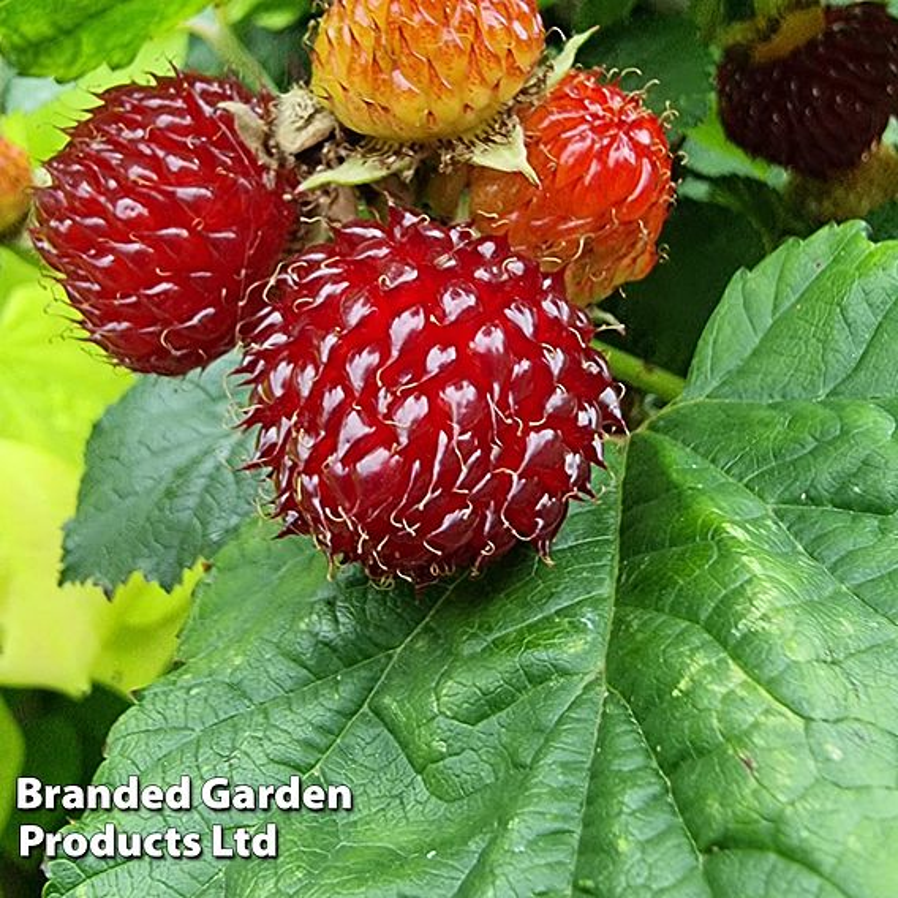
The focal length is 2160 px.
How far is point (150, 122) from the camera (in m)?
0.135
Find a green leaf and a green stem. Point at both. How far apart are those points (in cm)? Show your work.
Green leaf: pixel (162, 481), depth ≈ 17.4 cm
Green stem: pixel (641, 373), depth ≈ 15.7 cm
Offset in the image plane ≈ 3.8 cm
Depth offset = 17.4 - 15.7 = 1.7 cm
Total distance = sqrt(offset in the image plane^2 + depth offset^2) = sqrt(3.8^2 + 1.7^2) = 4.2 cm
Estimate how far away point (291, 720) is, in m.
0.128
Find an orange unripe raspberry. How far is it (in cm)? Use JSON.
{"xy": [584, 187], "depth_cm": 13.1}
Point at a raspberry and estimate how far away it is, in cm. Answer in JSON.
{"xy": [426, 397], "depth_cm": 11.9}
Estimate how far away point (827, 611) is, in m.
0.119
